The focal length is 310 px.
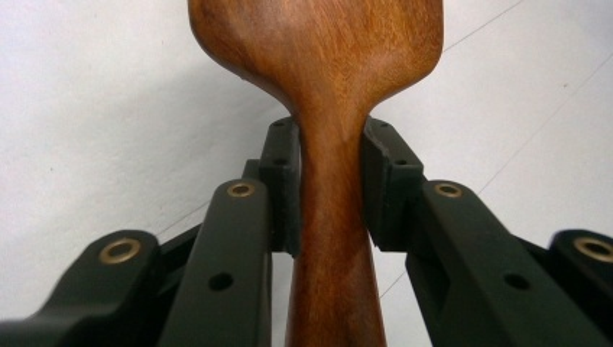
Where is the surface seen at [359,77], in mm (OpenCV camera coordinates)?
(17, -32, 104)

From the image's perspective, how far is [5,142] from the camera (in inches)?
5.85

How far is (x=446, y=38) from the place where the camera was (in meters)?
0.250

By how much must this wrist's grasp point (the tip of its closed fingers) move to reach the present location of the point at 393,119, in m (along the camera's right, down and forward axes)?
(0.053, -0.031, 0.099)

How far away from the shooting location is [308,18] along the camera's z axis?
0.326 feet

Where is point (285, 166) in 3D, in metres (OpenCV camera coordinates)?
(-0.005, -0.002, 0.082)

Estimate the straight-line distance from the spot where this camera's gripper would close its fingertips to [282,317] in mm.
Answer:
84

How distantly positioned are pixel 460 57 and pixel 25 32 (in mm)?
285

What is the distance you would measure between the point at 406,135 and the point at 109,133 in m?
0.173

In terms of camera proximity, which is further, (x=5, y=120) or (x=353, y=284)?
(x=5, y=120)

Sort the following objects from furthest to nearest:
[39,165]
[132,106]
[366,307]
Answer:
[132,106] > [39,165] > [366,307]

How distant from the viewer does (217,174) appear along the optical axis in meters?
0.167

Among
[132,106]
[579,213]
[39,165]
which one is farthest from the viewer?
[579,213]

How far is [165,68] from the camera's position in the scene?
0.183 m

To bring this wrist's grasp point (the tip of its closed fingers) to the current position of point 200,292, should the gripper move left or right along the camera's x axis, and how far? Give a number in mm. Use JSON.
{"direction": "left", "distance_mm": 22}

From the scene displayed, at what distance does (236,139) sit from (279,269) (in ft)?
0.245

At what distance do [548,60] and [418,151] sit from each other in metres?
0.175

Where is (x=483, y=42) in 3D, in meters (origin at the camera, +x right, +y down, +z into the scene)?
(0.147, -0.109, 0.258)

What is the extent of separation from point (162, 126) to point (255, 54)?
93mm

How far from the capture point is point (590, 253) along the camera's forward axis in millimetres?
61

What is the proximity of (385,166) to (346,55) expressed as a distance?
4.3 cm

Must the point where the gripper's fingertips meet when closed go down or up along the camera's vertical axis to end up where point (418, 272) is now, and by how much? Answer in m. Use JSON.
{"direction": "down", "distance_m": 0.030}

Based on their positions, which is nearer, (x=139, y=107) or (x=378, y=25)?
(x=378, y=25)

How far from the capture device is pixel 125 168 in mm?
157

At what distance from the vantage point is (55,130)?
0.156 meters

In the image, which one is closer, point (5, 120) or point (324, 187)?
point (324, 187)

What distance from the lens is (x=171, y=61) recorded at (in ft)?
0.609
